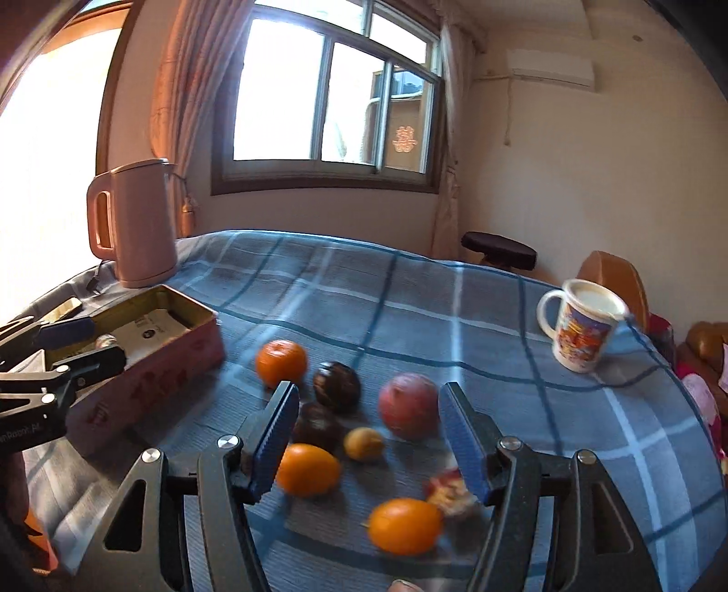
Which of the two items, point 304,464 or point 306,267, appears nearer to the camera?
point 304,464

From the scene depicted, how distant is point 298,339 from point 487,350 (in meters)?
0.220

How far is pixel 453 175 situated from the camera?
208.8 cm

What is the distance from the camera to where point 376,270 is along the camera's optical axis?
418 mm

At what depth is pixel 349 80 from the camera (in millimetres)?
1278

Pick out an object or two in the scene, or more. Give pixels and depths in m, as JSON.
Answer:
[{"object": "red apple", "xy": [408, 406], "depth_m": 0.181}, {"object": "pink tin tray", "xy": [150, 387], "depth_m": 0.179}, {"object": "small yellow fruit", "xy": [363, 444], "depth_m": 0.171}, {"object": "printed mug", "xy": [580, 330], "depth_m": 0.261}, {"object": "red wrapped snack", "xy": [448, 492], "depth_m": 0.132}]

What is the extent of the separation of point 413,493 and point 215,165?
130.6cm

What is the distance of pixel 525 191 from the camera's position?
191.5 cm

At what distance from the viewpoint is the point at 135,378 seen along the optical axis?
6.44 inches

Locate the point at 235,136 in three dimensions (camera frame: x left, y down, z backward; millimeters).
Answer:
(615, -828, -1010)

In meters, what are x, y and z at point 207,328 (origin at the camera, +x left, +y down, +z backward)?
(0.149, 0.013, -0.230)

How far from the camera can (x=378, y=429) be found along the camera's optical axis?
0.673ft

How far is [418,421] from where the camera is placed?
0.178 metres

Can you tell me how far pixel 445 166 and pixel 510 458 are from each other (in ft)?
8.109

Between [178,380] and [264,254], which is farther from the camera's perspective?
[264,254]

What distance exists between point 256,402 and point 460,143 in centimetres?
250.1

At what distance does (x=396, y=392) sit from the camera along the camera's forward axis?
7.41 inches

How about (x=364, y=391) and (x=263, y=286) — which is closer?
(x=364, y=391)
